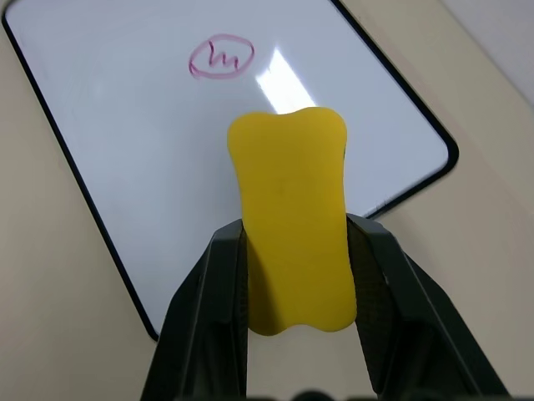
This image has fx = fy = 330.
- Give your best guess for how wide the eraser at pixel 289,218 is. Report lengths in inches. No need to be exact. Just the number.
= 1
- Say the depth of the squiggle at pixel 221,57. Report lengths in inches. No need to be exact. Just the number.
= 8
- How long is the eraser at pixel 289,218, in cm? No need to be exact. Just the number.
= 6
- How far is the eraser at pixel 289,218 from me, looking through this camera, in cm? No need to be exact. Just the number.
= 9
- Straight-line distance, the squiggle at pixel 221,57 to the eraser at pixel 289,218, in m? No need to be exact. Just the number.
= 0.14
